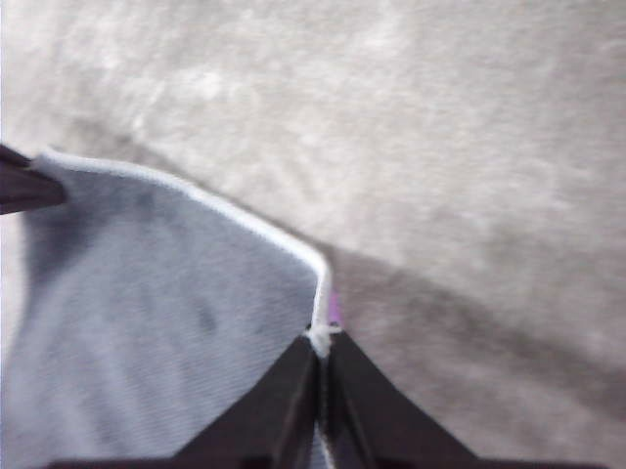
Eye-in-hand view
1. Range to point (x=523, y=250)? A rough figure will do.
The image puts point (x=523, y=250) at a depth of 5 inches.
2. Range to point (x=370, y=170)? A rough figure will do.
The image puts point (x=370, y=170) at a depth of 6 inches.
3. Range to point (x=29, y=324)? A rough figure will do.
The image puts point (x=29, y=324) at a depth of 10 inches.
